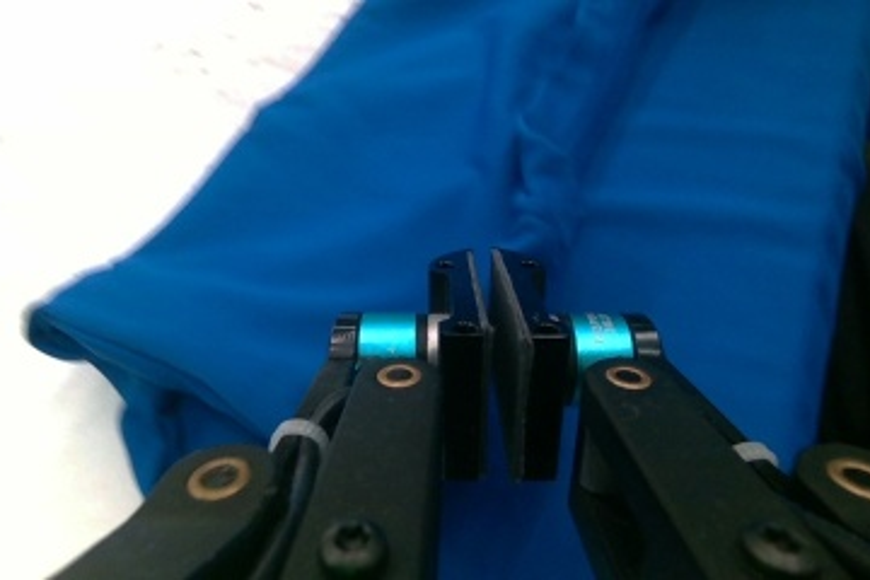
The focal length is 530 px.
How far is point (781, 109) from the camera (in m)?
0.161
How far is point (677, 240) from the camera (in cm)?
13.6
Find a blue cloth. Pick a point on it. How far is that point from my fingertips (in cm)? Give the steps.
Where the fingertips would meet: pixel (482, 299), depth ≈ 11.2 cm
Blue cloth: pixel (617, 138), depth ≈ 16.5 cm
Ahead = object depth - fingertip depth = 16.5 - 11.2 = 5.3 cm
Right of the fingertips ≈ 4.8 cm
Down from the fingertips ≈ -5.0 cm
Distance = √(ahead² + right² + down²) = √(5.3² + 4.8² + (-5.0)²) = 8.7 cm
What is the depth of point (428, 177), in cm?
16.3
